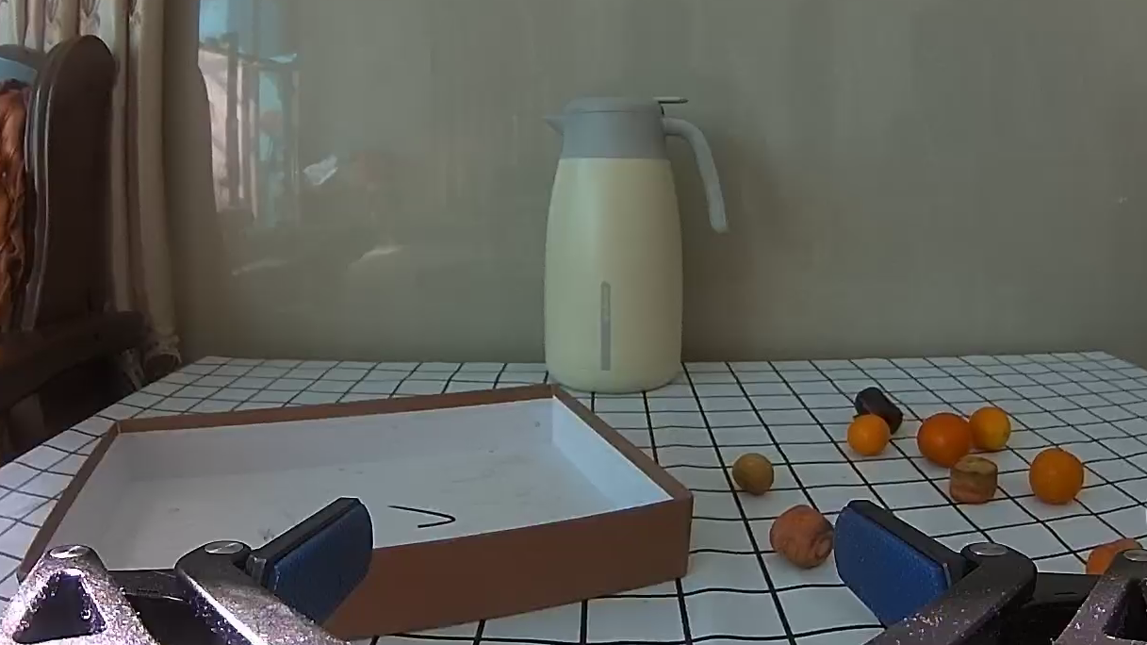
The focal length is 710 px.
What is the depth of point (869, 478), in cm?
45.9
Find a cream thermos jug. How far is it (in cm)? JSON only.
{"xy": [614, 273], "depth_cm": 62.8}
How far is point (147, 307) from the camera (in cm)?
73.5
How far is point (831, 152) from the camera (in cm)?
74.3
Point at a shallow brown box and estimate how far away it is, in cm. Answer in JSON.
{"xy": [503, 503], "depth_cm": 42.9}
